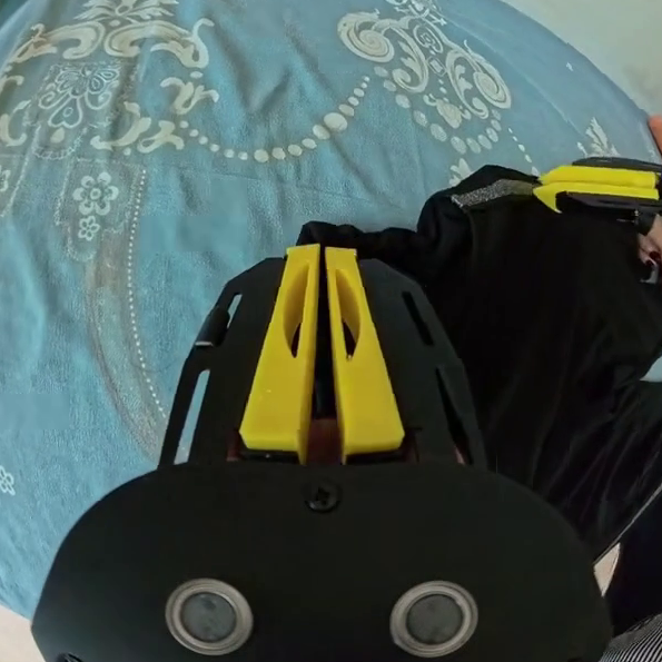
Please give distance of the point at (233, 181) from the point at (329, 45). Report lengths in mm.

200 millimetres.

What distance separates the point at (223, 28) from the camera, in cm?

20.4 centimetres.

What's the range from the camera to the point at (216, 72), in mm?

204 millimetres.

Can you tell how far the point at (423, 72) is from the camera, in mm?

264 millimetres.

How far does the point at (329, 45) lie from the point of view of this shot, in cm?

23.5 centimetres.

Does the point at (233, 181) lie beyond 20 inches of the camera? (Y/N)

N.

